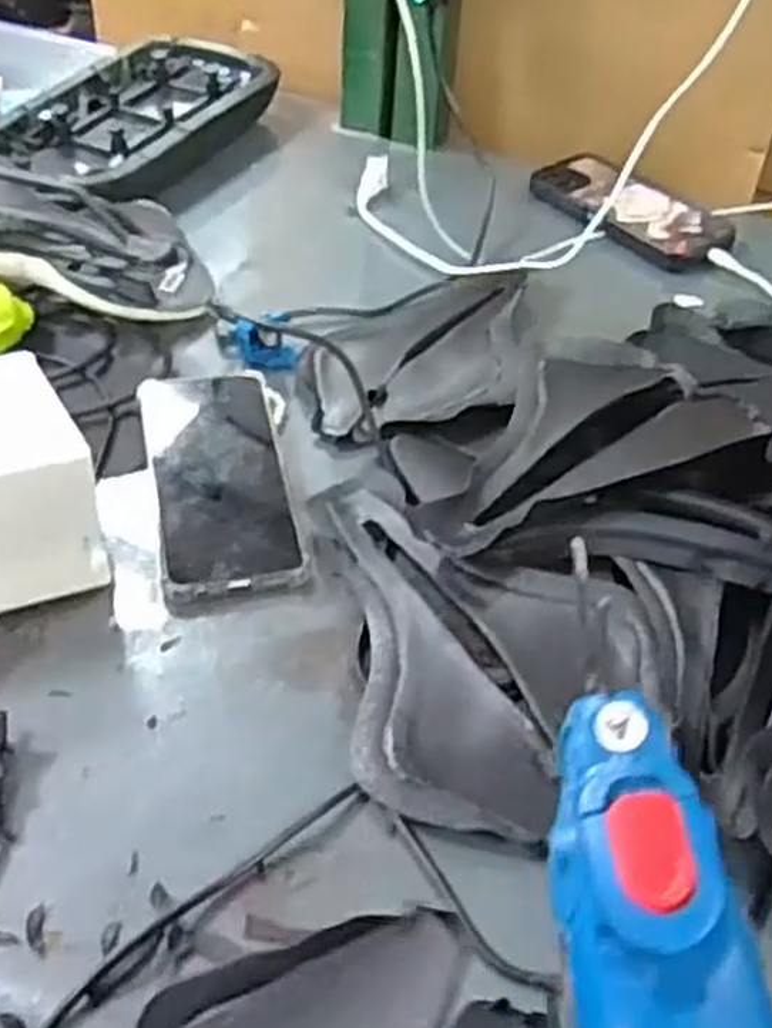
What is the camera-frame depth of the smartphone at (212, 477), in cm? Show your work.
Opposite edges: (203, 377), (232, 599)
Actual size across the line of sight ≈ 13.1 cm
Apparent size = sqrt((232 - 203)^2 + (599 - 377)^2) = 224 px
Focal length ≈ 1050 px
Depth = focal length * actual size / apparent size = 1050 * 13.1 / 224 = 61.4 cm
